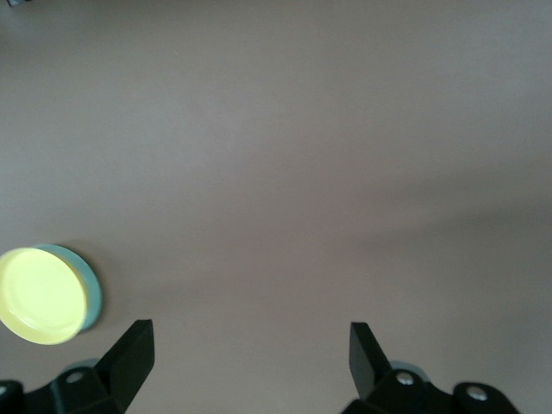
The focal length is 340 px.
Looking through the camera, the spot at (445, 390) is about 0.559m away.
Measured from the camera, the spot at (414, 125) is 0.496m away.
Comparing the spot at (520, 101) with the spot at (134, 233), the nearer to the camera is the spot at (520, 101).
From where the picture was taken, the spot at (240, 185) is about 0.547m away.
